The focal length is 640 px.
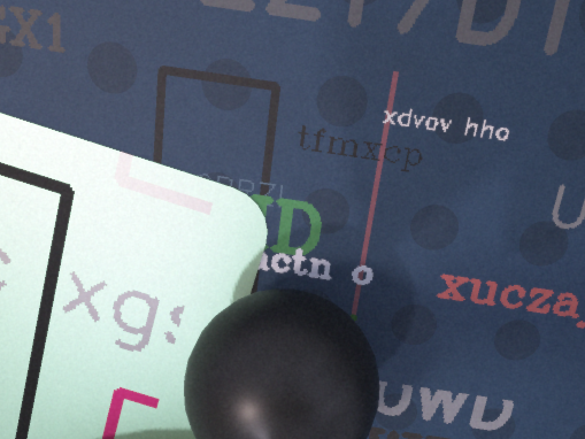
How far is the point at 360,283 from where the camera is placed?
15.5 centimetres

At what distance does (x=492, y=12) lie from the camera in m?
0.134

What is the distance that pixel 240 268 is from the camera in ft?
0.513

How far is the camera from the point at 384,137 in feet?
0.472

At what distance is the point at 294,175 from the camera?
0.148 m

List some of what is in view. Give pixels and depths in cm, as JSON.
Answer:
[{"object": "ball", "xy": [282, 389], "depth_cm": 12.0}]

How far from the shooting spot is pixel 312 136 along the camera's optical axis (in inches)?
5.72

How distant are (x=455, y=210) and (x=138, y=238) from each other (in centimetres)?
7.6

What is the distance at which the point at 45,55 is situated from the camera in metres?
0.145

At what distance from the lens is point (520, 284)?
15.2 cm

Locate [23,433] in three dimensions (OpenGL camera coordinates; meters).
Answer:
(-0.074, -0.059, -0.178)

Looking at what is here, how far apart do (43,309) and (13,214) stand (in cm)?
2.6

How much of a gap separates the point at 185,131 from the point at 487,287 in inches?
3.17

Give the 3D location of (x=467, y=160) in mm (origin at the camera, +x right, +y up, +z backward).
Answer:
(40, 13, -144)
